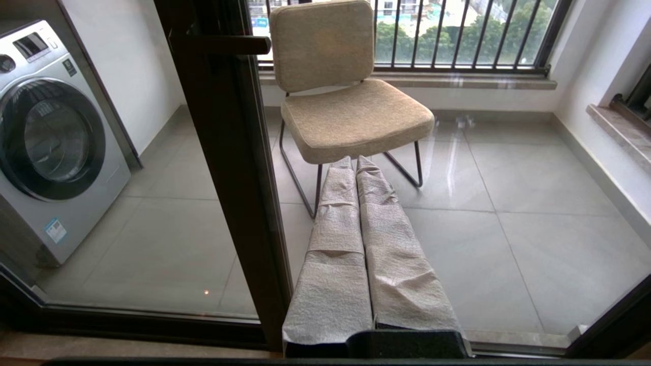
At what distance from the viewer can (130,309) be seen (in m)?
1.14

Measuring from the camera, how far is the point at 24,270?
119.6 centimetres

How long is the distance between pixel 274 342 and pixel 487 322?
0.73m

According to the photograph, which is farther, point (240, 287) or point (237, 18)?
point (240, 287)

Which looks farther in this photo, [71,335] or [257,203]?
[71,335]

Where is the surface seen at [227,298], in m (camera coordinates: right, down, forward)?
(-0.365, 0.397, 1.233)

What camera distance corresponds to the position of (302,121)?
55.77 inches

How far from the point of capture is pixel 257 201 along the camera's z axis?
0.59m

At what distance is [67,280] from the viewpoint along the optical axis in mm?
1324

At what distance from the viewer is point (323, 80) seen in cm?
163.7

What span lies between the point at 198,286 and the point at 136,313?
21.2 cm

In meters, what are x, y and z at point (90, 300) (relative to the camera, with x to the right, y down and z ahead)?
(-0.901, 0.415, 1.263)

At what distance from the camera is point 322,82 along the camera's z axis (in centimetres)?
163.3

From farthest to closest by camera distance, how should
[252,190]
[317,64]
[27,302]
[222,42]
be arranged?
[317,64] > [27,302] > [252,190] > [222,42]

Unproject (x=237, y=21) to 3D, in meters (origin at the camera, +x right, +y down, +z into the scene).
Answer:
(-0.108, -0.209, 0.404)

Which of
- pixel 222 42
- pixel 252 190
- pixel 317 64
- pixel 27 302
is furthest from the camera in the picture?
pixel 317 64

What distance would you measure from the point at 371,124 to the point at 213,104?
3.298 ft

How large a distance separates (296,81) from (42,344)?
1.40 meters

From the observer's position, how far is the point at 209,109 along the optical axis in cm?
47.2

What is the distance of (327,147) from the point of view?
4.195 ft

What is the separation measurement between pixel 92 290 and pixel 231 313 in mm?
593

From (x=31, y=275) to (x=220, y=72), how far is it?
132.3 cm

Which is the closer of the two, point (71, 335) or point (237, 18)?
point (237, 18)
